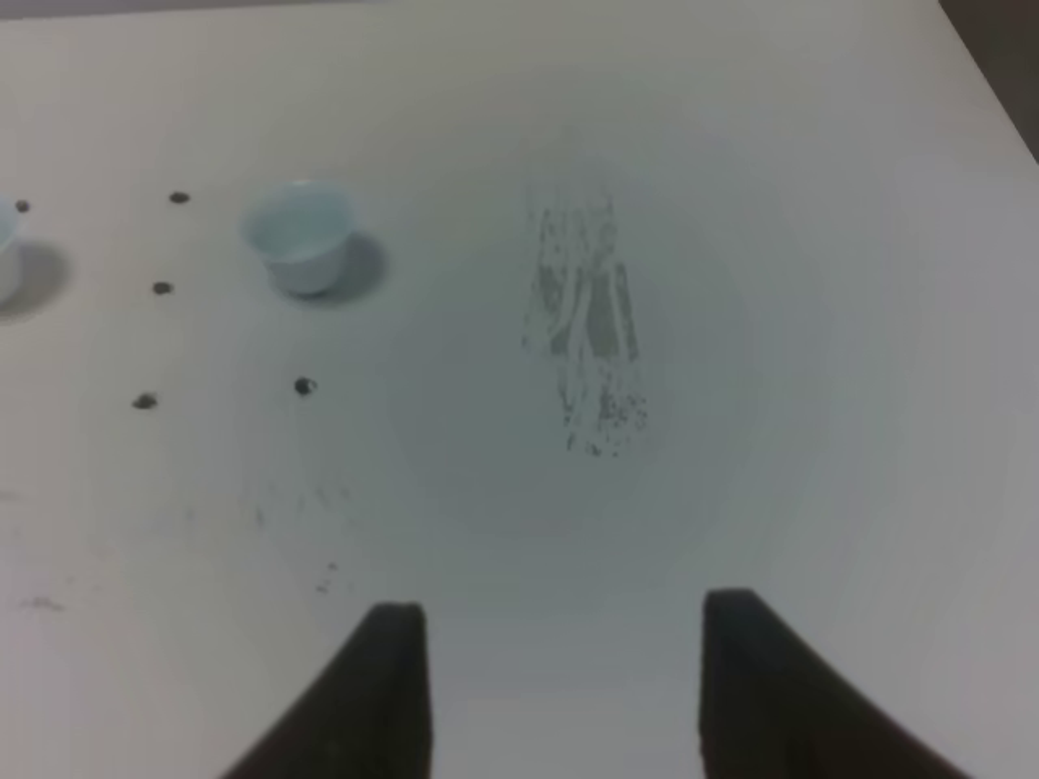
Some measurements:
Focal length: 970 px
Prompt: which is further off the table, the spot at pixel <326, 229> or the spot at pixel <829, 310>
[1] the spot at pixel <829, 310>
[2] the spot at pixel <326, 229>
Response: [2] the spot at pixel <326, 229>

